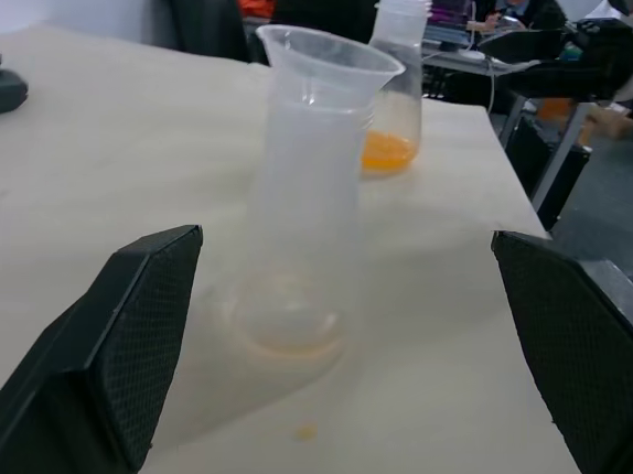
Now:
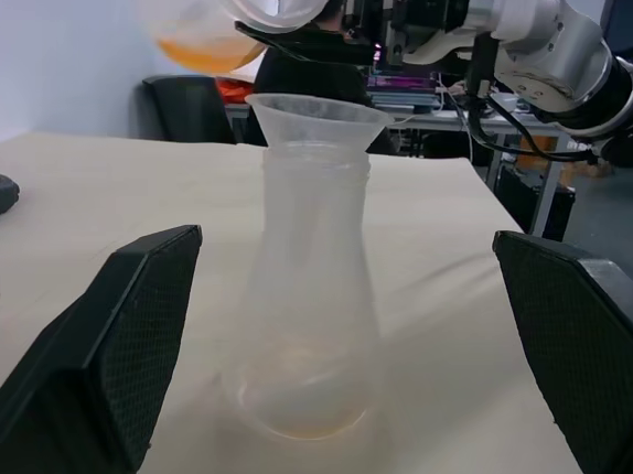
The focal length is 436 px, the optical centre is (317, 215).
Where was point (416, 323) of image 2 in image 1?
[404, 264]
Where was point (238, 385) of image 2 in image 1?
[228, 301]
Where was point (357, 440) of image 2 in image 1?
[332, 363]
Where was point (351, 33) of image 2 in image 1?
moved
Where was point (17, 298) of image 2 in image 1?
[23, 196]
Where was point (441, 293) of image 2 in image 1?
[434, 239]
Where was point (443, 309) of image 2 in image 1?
[433, 254]
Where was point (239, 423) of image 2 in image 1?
[226, 336]
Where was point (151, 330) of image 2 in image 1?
on the gripper
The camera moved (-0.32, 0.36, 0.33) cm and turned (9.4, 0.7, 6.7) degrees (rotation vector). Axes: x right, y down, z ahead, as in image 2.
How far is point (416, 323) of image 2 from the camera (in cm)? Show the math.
In image 1: (404, 264)
Lens distortion: small
Corrected for the turn = (404, 264) rotated by (-9.4, -0.7, -6.7) degrees = (411, 327)
Shift in x = 411 - 416 = -5 px, too small to triangulate
Estimated depth ≈ 29.7 cm
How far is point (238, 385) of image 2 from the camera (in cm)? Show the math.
In image 1: (228, 301)
Lens distortion: small
Corrected for the turn = (228, 301) rotated by (-9.4, -0.7, -6.7) degrees = (233, 390)
Shift in x = 233 - 238 = -5 px, too small to triangulate
Estimated depth ≈ 23.4 cm
